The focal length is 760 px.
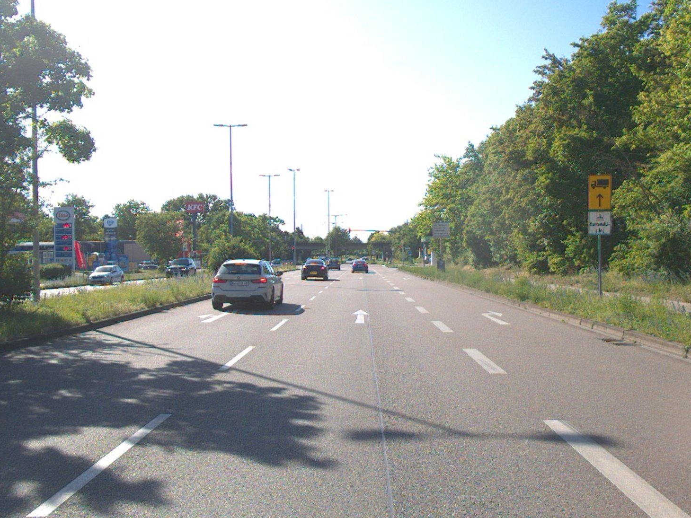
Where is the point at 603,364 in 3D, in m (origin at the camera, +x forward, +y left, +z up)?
(11.29, -3.85, -1.51)

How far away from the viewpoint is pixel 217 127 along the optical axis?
52.8m

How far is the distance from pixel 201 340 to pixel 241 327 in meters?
2.83

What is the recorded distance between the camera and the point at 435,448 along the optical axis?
251 inches

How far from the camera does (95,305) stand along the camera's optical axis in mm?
20339

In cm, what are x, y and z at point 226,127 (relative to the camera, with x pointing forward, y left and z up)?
(5269, 810, 856)

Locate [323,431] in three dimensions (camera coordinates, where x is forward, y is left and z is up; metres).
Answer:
(6.90, 0.20, -1.48)

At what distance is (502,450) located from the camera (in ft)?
20.5

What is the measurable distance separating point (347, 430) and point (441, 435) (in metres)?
0.87

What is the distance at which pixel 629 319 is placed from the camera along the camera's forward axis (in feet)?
51.3

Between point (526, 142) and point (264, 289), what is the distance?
29.0 m

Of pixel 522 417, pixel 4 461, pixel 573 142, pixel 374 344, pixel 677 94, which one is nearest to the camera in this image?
pixel 4 461

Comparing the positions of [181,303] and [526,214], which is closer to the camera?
[181,303]

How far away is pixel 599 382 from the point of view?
9679mm

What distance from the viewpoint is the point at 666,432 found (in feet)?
22.5

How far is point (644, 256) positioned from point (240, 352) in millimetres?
18488

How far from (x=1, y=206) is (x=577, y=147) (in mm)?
26252

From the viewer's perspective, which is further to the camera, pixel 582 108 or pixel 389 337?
pixel 582 108

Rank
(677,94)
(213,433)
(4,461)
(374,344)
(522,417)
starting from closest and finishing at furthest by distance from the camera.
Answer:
1. (4,461)
2. (213,433)
3. (522,417)
4. (374,344)
5. (677,94)

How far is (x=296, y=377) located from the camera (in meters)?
10.1

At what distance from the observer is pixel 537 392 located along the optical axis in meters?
8.93

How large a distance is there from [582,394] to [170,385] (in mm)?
4958

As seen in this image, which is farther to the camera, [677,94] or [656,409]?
[677,94]
